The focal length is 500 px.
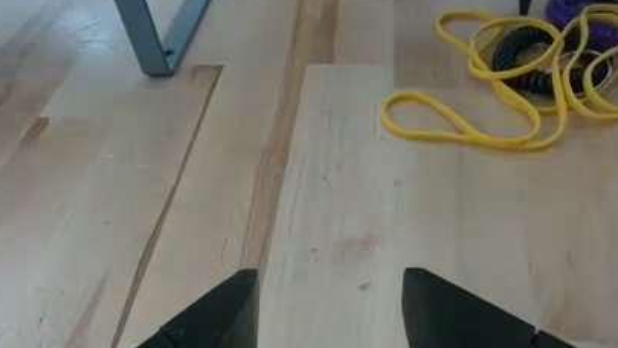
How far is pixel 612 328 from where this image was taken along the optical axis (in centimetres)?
15.0

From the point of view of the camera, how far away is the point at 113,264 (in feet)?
0.583

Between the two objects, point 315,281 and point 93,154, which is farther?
point 93,154

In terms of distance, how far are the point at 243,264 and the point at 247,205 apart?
28 mm

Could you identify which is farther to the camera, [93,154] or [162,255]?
[93,154]

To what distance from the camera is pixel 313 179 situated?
0.661ft

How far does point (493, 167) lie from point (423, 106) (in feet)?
0.149

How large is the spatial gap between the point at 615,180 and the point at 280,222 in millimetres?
128

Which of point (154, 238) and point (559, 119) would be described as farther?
point (559, 119)

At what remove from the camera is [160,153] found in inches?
8.59

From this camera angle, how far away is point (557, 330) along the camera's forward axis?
0.495 ft

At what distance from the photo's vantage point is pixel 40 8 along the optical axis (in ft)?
1.077

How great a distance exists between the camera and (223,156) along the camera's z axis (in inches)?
8.42

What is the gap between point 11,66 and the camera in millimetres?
280

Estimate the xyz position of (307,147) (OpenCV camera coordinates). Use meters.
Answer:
(-0.001, -0.011, 0.215)

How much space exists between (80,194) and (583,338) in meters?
0.192

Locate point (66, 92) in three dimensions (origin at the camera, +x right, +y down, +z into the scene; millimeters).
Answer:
(-128, -43, 257)

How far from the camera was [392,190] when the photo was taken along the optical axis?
195 millimetres

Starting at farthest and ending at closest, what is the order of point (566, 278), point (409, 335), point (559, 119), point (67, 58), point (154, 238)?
point (67, 58) → point (559, 119) → point (154, 238) → point (566, 278) → point (409, 335)

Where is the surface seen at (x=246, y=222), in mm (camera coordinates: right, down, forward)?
(-24, 19, 188)

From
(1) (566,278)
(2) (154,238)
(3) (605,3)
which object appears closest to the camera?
(1) (566,278)

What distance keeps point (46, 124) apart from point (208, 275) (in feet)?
0.429

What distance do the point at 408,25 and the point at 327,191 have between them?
0.421 feet
